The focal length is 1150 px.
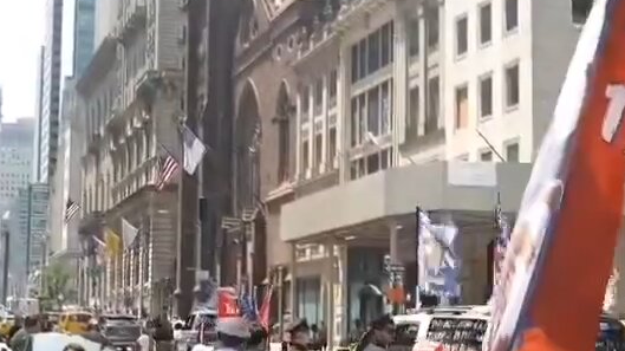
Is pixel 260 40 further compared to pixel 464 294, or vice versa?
pixel 260 40

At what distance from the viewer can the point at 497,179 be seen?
1579 inches

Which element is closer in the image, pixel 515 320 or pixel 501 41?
pixel 515 320

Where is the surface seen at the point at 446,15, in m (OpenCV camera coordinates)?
(5.62, -6.73, 49.46)

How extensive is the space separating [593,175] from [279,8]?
242ft

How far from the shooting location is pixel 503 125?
4386 cm

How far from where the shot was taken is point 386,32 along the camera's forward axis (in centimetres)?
5723

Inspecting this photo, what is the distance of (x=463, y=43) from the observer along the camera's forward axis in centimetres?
4810

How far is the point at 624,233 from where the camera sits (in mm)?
40761

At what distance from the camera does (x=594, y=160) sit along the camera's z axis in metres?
4.38

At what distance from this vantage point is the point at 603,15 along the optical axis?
14.9ft

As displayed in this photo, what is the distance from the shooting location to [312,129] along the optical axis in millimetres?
67609

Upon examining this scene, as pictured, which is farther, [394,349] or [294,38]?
[294,38]

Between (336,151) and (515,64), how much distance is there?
20.8 m

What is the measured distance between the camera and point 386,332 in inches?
480

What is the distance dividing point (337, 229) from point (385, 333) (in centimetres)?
3684

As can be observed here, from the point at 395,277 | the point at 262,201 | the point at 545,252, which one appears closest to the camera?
the point at 545,252

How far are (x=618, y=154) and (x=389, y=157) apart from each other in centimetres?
5129

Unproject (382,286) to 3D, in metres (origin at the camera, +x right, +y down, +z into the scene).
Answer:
(3.07, 4.94, 51.17)

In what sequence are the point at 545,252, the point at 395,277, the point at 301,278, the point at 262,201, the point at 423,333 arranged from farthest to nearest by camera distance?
the point at 262,201 > the point at 301,278 > the point at 395,277 > the point at 423,333 > the point at 545,252

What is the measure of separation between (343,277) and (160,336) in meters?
30.3

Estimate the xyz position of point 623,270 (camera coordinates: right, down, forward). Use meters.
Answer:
(10.72, 3.29, 40.49)

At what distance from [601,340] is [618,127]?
7971 mm
